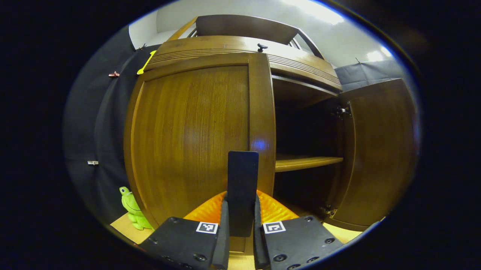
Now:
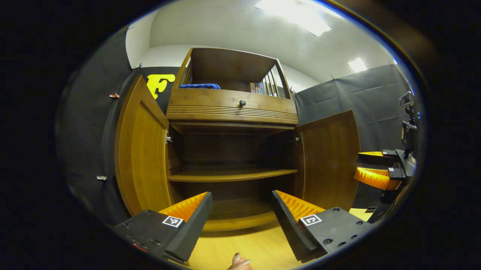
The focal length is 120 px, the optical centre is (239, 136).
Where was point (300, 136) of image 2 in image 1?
[348, 106]
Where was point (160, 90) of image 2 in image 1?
hidden
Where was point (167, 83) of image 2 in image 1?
hidden
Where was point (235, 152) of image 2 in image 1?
hidden
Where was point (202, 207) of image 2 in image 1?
on the gripper
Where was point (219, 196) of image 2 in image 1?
hidden
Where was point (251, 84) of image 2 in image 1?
hidden
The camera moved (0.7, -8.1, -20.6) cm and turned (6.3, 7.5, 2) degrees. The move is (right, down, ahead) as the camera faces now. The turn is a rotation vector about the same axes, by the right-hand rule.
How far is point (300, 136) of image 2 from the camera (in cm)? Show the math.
Same point in image 1: (348, 106)
Lens distortion: too large to triangulate
Depth by eye ~ 48.5 cm
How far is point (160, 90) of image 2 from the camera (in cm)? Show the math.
Same point in image 1: hidden, so can't triangulate
Depth by eye ~ 76.1 cm
